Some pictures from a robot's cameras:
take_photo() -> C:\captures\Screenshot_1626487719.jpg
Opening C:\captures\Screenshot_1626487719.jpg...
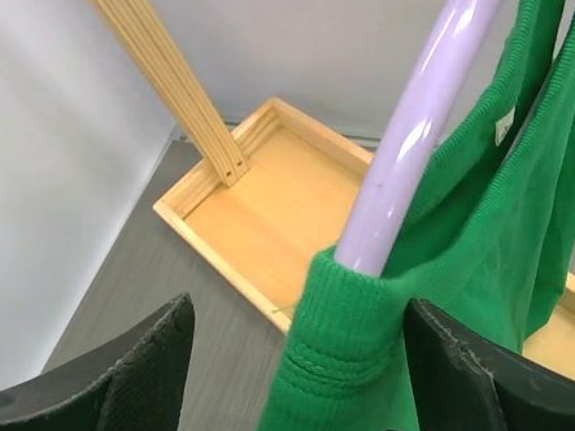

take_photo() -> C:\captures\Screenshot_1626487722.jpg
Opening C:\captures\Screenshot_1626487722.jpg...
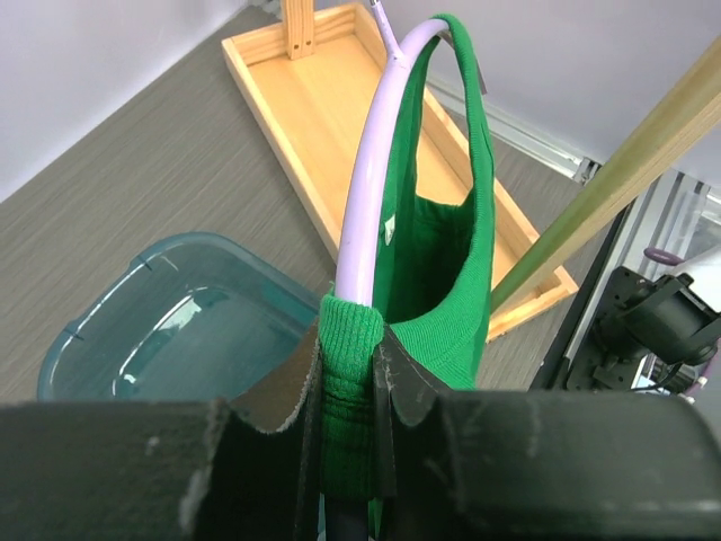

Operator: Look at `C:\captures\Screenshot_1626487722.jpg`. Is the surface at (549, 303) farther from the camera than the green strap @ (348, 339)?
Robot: yes
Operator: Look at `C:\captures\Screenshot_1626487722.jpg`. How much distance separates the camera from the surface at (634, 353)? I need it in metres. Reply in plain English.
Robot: Somewhere near 0.512 meters.
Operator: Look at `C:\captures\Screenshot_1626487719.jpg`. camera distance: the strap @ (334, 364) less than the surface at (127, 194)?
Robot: yes
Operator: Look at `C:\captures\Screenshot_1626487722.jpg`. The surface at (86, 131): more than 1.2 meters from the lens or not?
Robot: no
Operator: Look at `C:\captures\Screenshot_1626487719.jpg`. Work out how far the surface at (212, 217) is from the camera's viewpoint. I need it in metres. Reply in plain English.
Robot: Around 0.727 meters.
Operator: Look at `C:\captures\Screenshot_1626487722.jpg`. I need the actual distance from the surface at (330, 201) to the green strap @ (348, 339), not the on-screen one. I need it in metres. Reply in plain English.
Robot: 0.513 meters
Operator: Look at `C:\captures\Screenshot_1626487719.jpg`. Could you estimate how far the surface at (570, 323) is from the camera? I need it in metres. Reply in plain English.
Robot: That's 0.504 meters.
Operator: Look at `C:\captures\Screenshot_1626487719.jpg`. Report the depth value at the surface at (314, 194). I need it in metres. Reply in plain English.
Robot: I'd say 0.694 meters.
